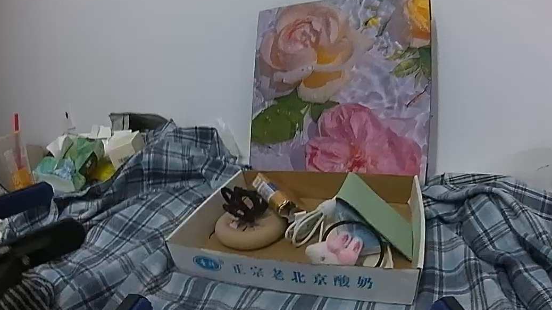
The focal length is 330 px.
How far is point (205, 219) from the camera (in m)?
0.38
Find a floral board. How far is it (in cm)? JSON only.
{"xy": [344, 72], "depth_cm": 45.9}
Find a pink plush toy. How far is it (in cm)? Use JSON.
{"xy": [341, 250], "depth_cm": 27.7}
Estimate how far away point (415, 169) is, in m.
0.43
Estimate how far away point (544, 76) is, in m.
0.38
